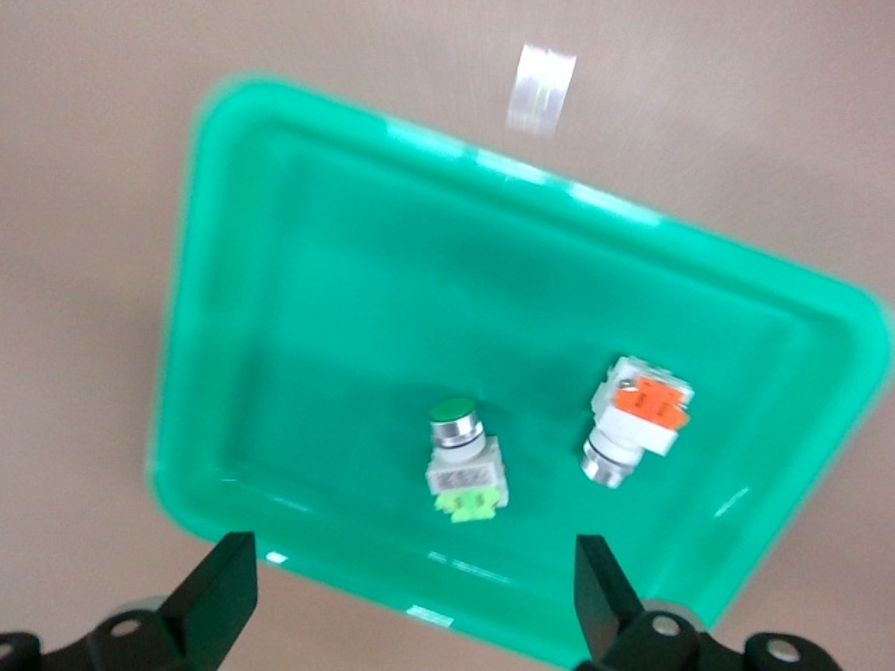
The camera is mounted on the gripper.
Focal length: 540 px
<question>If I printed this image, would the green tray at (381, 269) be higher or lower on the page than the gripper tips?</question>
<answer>higher</answer>
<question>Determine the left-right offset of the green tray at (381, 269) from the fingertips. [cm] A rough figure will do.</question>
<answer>left 3</answer>
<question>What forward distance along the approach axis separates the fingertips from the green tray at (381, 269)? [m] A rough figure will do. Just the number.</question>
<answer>0.13</answer>
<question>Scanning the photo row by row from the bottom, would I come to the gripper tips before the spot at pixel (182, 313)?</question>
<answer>yes</answer>
